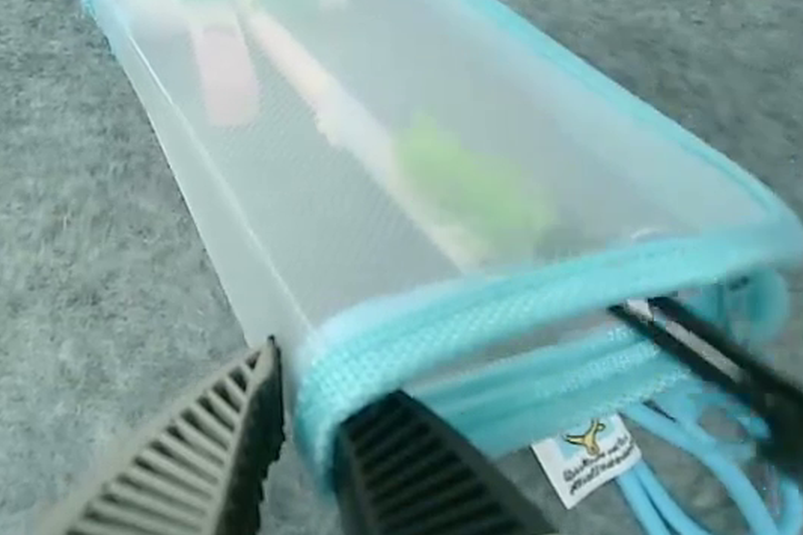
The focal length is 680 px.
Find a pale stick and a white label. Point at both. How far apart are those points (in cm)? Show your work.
Pale stick: pixel (336, 115), depth ≈ 20.1 cm
White label: pixel (579, 458), depth ≈ 17.2 cm
Difference across the image ≈ 11.1 cm
Depth difference = 20.1 − 17.2 = 2.9 cm
Total distance = √(difference across the image² + depth difference²) = √(11.1² + 2.9²) = 11.5 cm
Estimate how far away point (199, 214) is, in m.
0.18
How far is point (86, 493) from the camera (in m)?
0.09
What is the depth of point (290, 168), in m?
0.18
